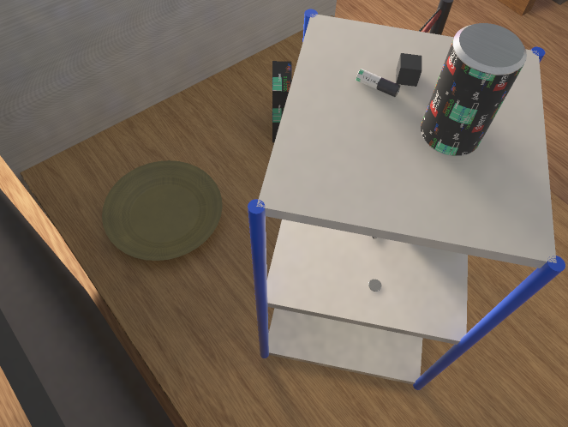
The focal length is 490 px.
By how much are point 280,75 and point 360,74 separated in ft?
1.76

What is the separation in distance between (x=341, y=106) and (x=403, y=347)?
1.809 ft

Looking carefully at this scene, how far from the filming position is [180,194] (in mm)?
1111

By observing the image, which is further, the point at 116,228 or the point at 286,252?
the point at 116,228

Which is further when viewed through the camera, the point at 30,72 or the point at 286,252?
the point at 30,72

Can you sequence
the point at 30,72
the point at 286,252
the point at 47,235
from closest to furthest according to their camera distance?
the point at 286,252, the point at 30,72, the point at 47,235

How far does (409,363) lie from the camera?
91.1 centimetres

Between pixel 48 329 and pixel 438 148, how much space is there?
490 millimetres

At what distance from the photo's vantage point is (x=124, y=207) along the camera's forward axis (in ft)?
3.56

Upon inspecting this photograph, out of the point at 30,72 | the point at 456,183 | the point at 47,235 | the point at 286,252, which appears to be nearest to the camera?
the point at 456,183

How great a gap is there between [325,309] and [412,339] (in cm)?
32.1

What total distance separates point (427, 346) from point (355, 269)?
32.6 centimetres

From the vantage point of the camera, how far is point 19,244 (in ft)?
2.72

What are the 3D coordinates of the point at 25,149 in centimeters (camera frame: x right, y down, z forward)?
(-56.6, -14.0, 110.4)

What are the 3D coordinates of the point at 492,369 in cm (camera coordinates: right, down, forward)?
(39.7, 29.8, 92.2)

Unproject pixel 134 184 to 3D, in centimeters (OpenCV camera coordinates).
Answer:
(-33.3, -6.4, 111.1)

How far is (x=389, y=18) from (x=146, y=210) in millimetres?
1868

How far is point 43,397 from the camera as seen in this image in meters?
0.40

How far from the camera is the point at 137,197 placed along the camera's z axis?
1104mm

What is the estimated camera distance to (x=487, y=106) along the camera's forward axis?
45.5 cm

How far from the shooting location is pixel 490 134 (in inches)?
21.26

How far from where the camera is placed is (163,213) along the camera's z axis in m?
1.08
